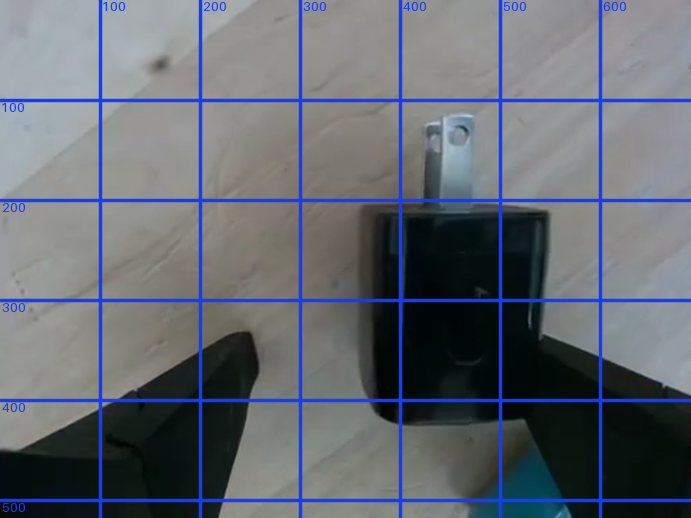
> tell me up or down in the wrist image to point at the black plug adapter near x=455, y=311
Up.
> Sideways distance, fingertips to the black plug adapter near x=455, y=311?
1.1 cm to the right.
